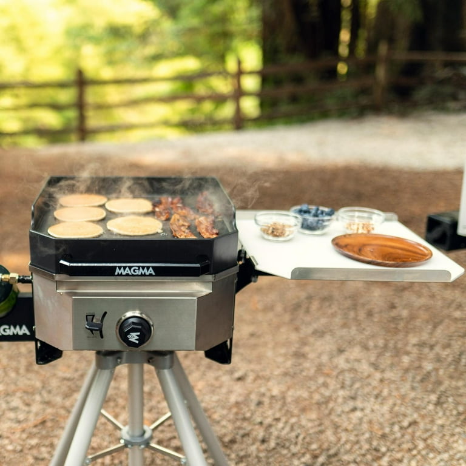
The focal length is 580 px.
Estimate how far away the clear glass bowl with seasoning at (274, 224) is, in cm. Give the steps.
Edge pixels: (254, 222), (299, 222)
Physical span ≈ 15.9 cm
Span in the image = 299 - 254 = 45 px
Depth = focal length * physical span / span in the image = 580 * 15.9 / 45 = 204.9 cm
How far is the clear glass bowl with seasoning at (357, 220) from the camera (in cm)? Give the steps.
Edge pixels: (337, 218), (384, 218)
Physical span ≈ 18.3 cm
Span in the image = 384 - 337 = 47 px
Depth = focal length * physical span / span in the image = 580 * 18.3 / 47 = 225.8 cm
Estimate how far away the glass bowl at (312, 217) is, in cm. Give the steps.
Edge pixels: (290, 210), (334, 216)
Physical span ≈ 16.4 cm
Span in the image = sqrt((334 - 290)^2 + (216 - 210)^2) = 44 px
Depth = focal length * physical span / span in the image = 580 * 16.4 / 44 = 216.2 cm
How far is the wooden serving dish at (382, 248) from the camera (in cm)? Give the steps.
Edge pixels: (331, 243), (431, 257)
Physical span ≈ 32.7 cm
Span in the image = sqrt((431 - 331)^2 + (257 - 243)^2) = 101 px
Depth = focal length * physical span / span in the image = 580 * 32.7 / 101 = 187.8 cm
